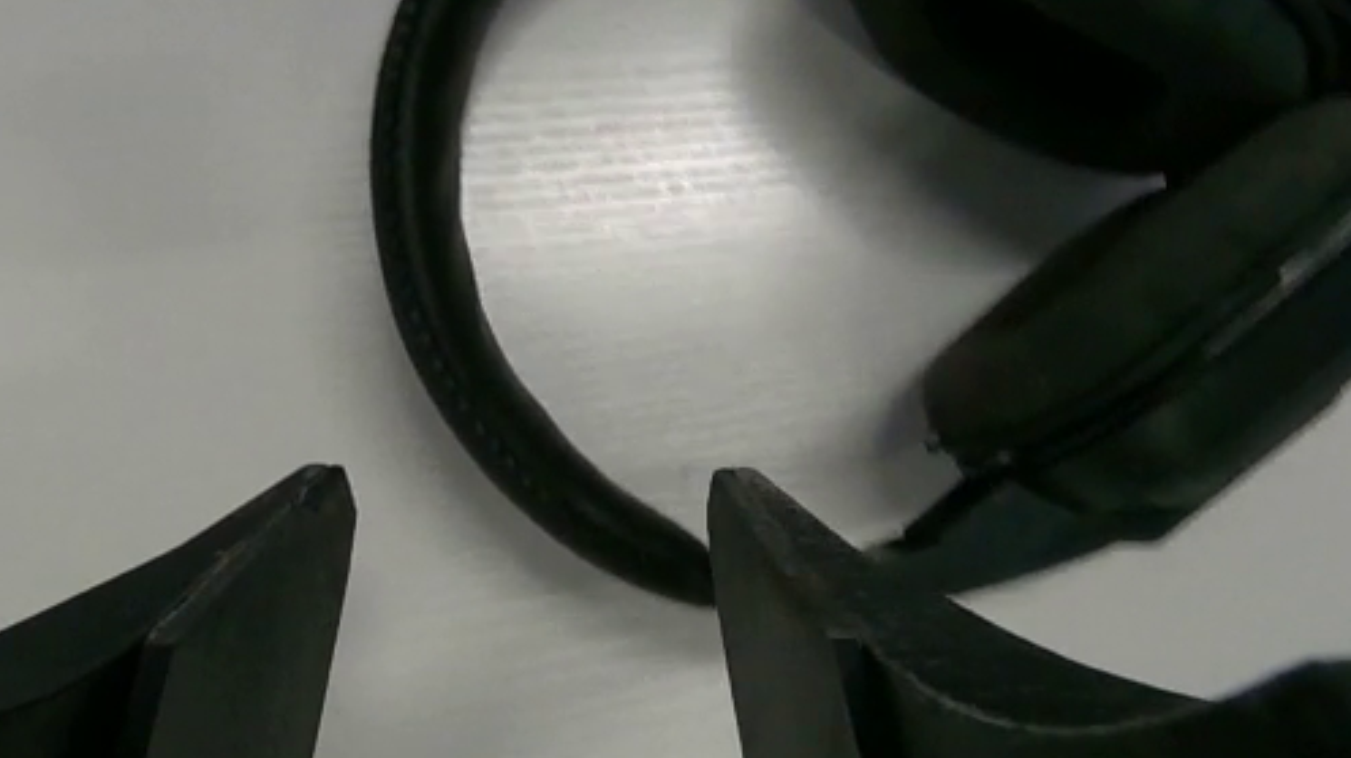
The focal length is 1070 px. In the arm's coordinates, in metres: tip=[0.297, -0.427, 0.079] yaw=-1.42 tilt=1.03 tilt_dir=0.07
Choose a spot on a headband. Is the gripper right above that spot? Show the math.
Headband: pixel (414, 245)
Spot straight below the gripper: (501, 492)
Error right in the picture ≈ -0.016 m
Error up in the picture ≈ 0.045 m
Picture right, in the arm's axes = (cos(yaw), sin(yaw)) = (cos(-1.42), sin(-1.42)) = (0.150, -0.989)
Picture up, in the arm's axes = (-sin(yaw), cos(yaw)) = (0.989, 0.150)
Move = error right · picture right + error up · picture up = -0.016 · (0.150, -0.989) + 0.045 · (0.989, 0.150) = (0.042, 0.023) m
Goal = tip + move = (0.297, -0.427) + (0.042, 0.023) = (0.339, -0.404) m
Length of the move = √(0.042² + 0.023²) = 0.048 m
Lined up (within 0.02 m)? 0.048 ≥ 0.02, so no
